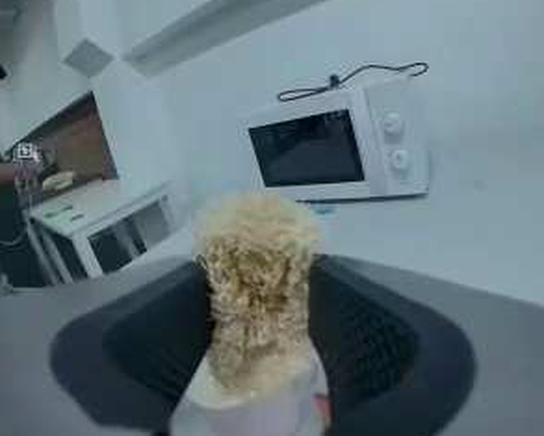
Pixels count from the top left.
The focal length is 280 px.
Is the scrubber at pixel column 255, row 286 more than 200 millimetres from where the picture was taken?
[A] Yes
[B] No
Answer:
[B]
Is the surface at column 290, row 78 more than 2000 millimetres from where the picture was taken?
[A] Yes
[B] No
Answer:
[B]
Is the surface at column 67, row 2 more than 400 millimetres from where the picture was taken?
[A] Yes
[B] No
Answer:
[A]
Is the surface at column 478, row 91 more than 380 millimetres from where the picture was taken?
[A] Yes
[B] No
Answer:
[A]
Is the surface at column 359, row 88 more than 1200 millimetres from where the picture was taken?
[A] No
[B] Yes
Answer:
[A]
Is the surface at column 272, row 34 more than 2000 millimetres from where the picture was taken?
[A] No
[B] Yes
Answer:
[A]
